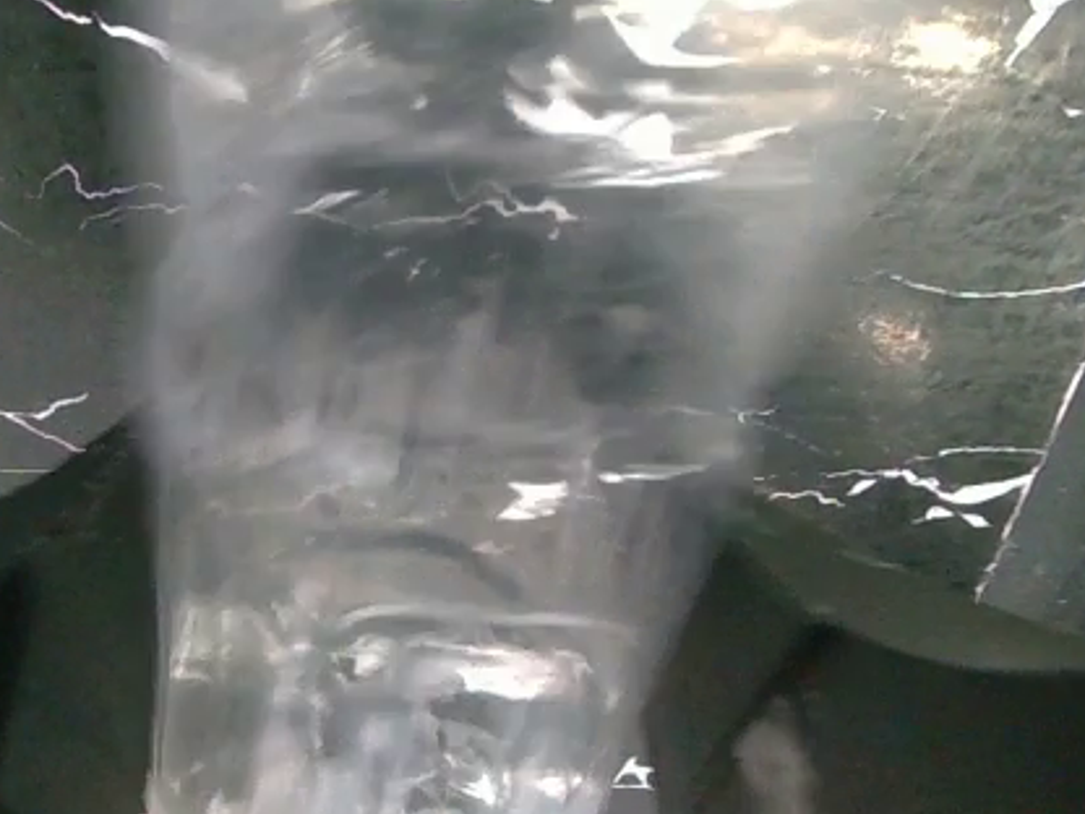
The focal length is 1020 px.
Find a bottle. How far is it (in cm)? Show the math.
Pixel: (468, 288)
Endpoints: (149, 286), (786, 286)
Apparent size = 786 − 149 = 637 px
True size ≈ 8.8 cm
Depth = focal length × true size / apparent size = 1020 × 8.8 / 637 = 14.1 cm
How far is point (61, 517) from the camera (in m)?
0.09
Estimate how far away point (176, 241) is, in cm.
13.8
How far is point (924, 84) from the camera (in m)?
0.12
